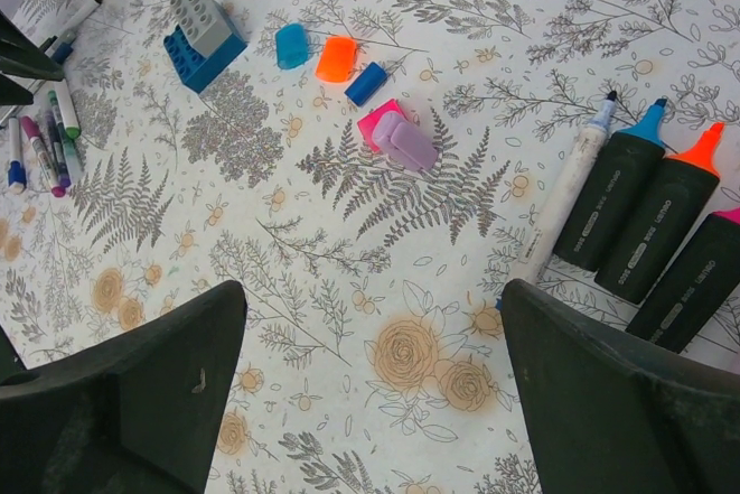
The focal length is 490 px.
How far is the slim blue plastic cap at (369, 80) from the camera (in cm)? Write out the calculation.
Actual size ≈ 3.1 cm
Endpoints: (352, 101), (381, 67)
Size in the image = √((381 - 352)² + (101 - 67)²) = 45 px
Depth = focal length · actual size / size in the image = 490 · 3.1 / 45 = 33.8 cm
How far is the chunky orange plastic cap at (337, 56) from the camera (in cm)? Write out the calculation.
Actual size ≈ 3.5 cm
Endpoints: (329, 81), (345, 37)
Size in the image = √((345 - 329)² + (81 - 37)²) = 47 px
Depth = focal length · actual size / size in the image = 490 · 3.5 / 47 = 36.5 cm
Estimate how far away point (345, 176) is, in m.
0.346
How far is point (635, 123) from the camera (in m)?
0.268
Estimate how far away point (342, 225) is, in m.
0.337
